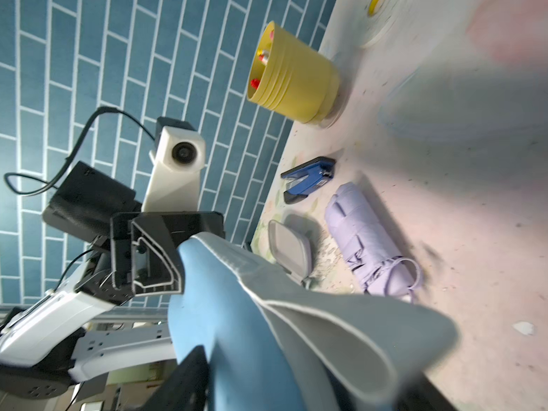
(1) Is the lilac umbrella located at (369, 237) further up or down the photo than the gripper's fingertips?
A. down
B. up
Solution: B
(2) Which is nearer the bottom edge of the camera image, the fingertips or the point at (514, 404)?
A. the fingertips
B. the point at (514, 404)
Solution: B
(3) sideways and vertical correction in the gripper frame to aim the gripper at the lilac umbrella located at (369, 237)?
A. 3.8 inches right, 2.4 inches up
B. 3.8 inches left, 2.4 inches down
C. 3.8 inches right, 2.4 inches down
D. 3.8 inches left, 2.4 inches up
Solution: C
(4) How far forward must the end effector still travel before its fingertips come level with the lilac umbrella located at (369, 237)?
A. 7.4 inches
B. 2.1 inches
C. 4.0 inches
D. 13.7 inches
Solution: A
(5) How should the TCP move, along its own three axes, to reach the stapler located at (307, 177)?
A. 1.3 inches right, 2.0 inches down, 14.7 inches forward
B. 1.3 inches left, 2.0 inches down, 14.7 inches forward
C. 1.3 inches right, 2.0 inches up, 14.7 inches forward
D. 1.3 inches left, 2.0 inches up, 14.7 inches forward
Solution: A
